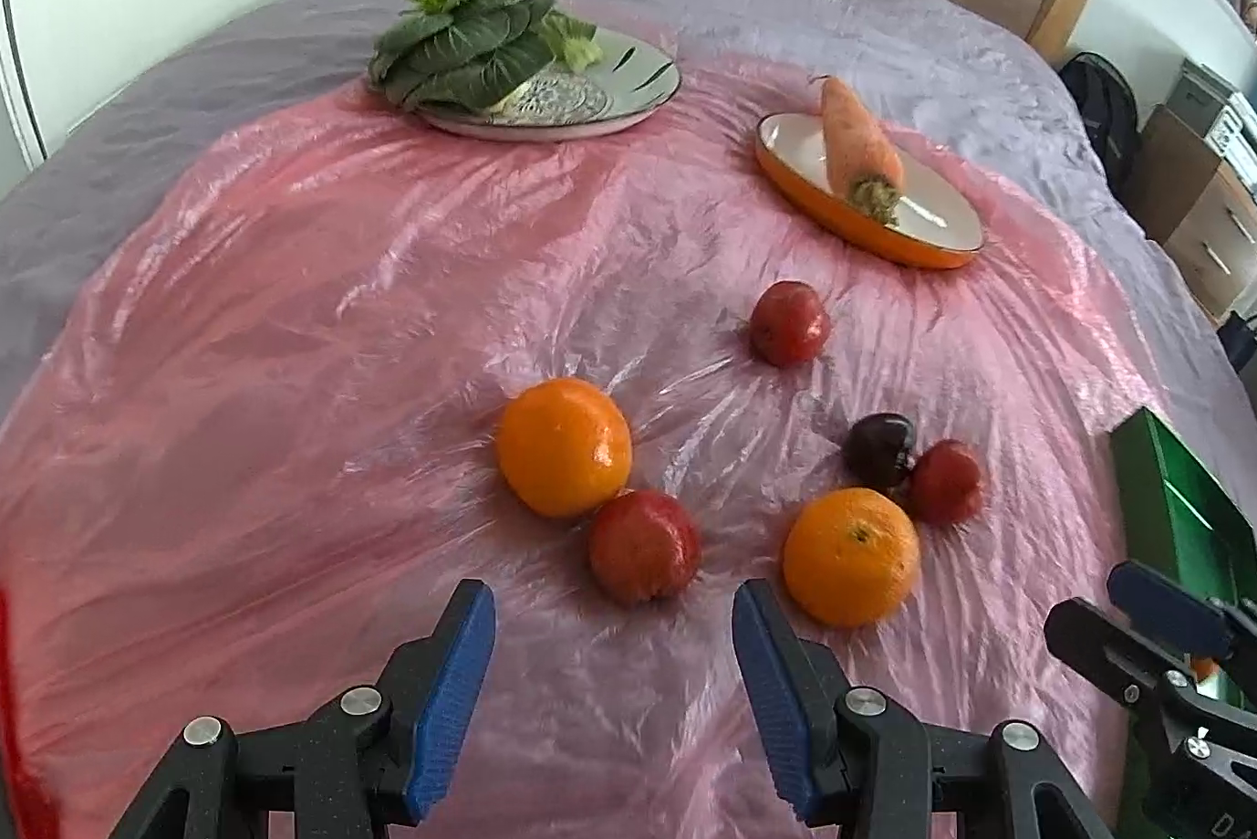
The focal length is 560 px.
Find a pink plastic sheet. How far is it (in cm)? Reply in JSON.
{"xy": [243, 485], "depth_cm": 14.4}
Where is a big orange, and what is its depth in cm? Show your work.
Pixel: (562, 444)
Endpoints: (527, 389), (599, 504)
Size in the image = sqrt((599 - 527)^2 + (504 - 389)^2) = 136 px
Physical size ≈ 3.9 cm
Depth = focal length * physical size / size in the image = 560 * 3.9 / 136 = 16.1 cm
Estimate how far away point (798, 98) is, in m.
0.365
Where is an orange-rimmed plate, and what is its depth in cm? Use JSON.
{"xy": [937, 234], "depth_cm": 29.8}
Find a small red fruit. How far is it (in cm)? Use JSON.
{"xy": [790, 324], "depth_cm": 20.3}
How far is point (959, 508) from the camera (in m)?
0.176
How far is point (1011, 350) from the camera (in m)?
0.250
